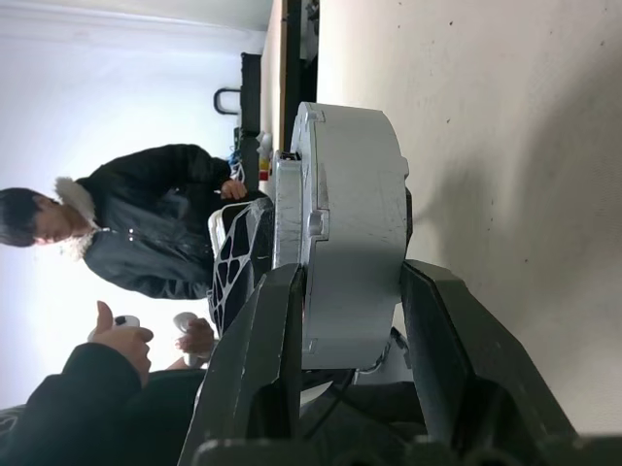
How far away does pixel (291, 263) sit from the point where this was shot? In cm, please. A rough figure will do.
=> ~10 centimeters.
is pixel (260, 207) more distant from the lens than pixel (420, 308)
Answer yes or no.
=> Yes.
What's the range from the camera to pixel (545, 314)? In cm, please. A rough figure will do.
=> ~14 centimeters.
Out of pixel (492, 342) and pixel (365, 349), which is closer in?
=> Pixel (492, 342).
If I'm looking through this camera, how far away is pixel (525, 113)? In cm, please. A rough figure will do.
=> ~15 centimeters.
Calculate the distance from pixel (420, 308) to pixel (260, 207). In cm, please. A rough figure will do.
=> ~7 centimeters.
